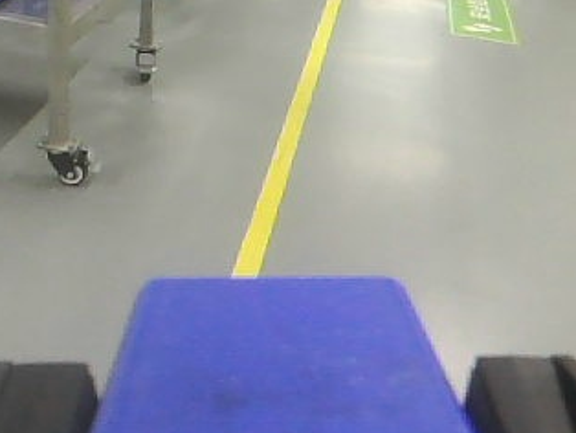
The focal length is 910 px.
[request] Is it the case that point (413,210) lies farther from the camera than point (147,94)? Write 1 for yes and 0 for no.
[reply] 0
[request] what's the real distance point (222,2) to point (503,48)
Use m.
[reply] approximately 1.08 metres
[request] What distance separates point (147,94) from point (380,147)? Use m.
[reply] approximately 0.70 metres
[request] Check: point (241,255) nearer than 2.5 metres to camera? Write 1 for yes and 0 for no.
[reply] 1
